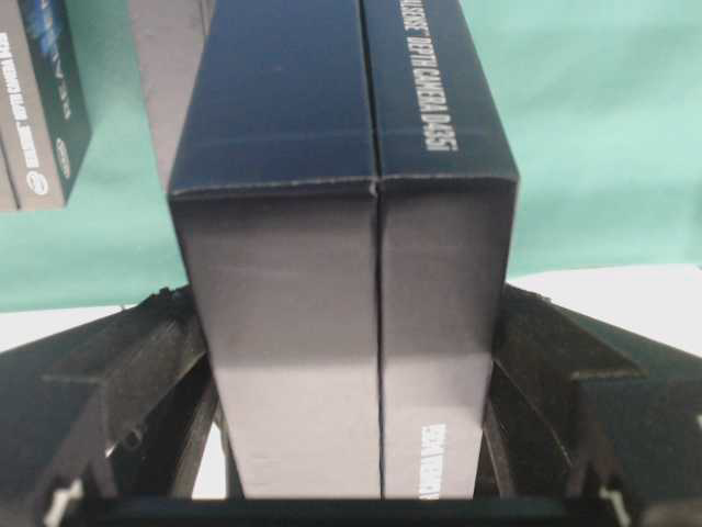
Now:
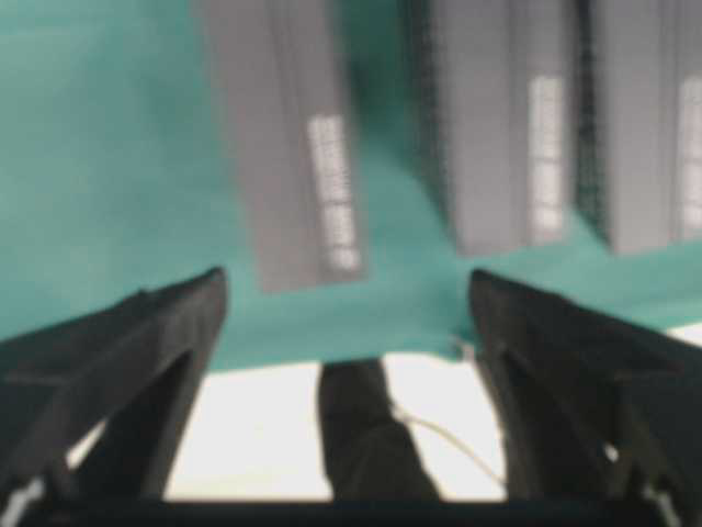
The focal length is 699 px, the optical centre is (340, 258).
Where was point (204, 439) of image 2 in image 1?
hidden
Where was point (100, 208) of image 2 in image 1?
out of view
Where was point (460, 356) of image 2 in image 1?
hidden
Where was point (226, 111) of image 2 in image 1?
out of view
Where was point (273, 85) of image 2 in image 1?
out of view
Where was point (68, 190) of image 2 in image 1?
out of view
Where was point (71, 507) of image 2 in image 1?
on the gripper
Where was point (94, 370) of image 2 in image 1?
on the gripper
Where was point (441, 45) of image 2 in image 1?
out of view
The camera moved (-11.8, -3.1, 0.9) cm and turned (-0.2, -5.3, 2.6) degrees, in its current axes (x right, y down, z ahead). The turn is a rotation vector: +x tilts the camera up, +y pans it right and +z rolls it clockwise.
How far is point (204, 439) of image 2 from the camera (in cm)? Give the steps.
Same point in image 1: hidden, so can't triangulate
Estimated depth ≈ 139.1 cm
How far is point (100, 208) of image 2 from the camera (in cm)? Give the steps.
Same point in image 1: out of view, so can't triangulate
Estimated depth ≈ 38.8 cm
